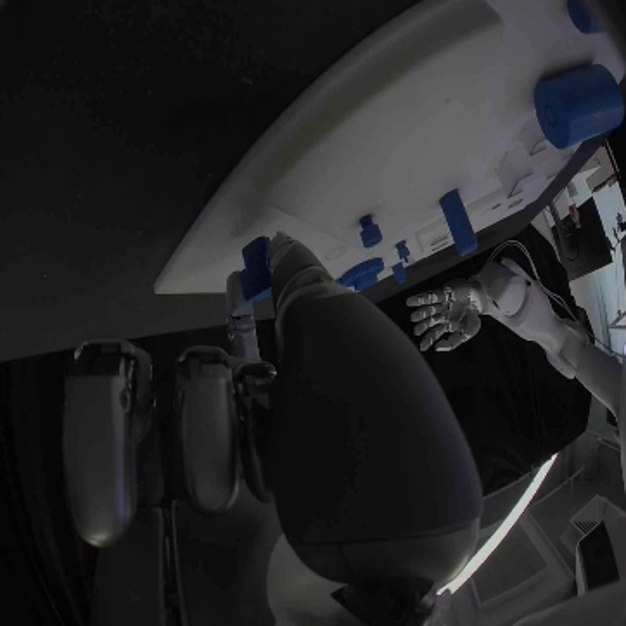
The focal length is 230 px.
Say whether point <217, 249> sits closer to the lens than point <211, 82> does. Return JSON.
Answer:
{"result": false}
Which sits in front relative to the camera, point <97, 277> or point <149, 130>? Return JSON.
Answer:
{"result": "point <149, 130>"}
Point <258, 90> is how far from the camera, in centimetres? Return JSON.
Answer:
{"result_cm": 6.9}
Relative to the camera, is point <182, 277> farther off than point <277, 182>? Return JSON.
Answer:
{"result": true}
